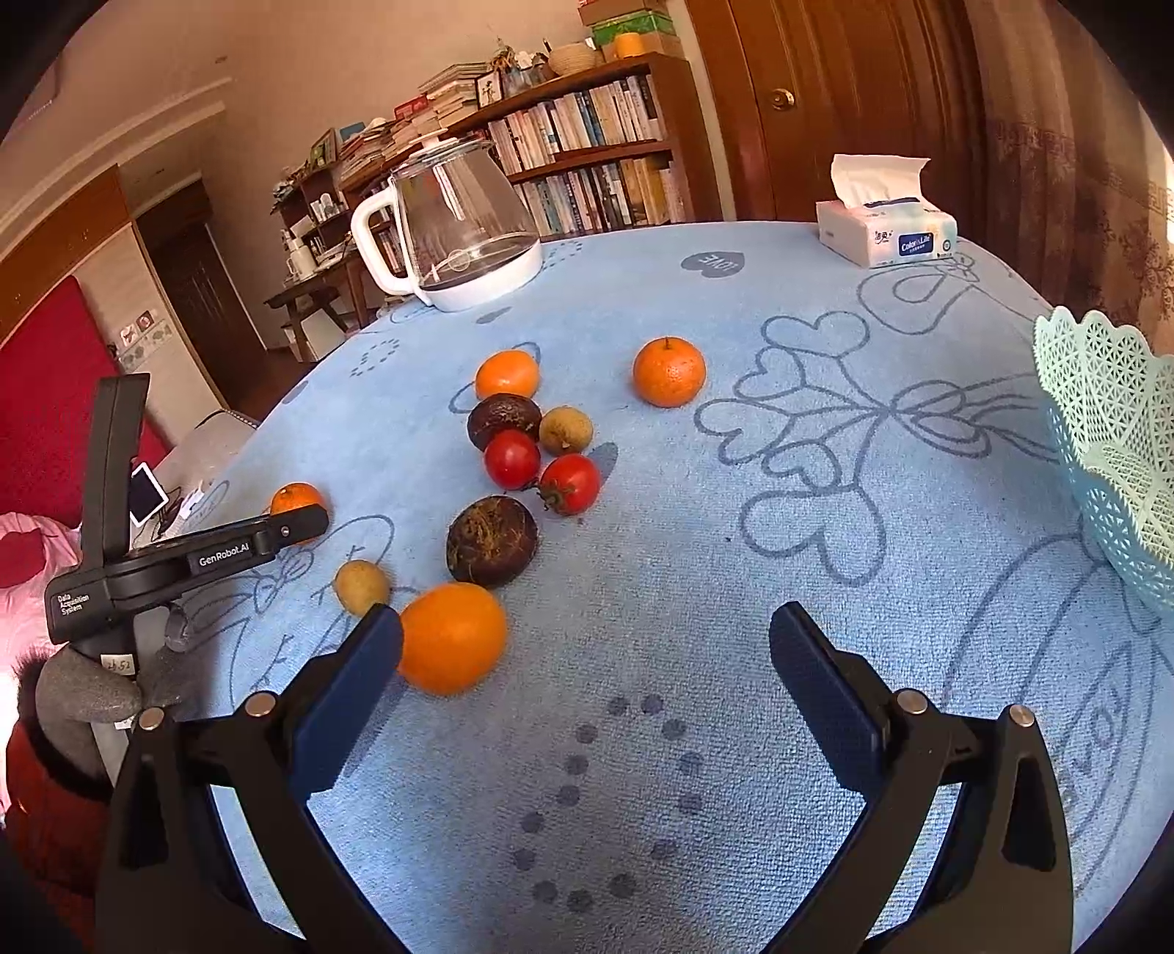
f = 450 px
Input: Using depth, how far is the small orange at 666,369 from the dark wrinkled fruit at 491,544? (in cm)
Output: approximately 12.5 cm
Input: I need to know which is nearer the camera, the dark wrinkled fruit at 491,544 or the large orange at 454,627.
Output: the large orange
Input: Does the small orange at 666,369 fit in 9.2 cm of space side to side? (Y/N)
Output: Y
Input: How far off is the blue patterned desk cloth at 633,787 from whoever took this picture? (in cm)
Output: approximately 11.4 cm
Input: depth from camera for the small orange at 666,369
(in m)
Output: approximately 0.227 m
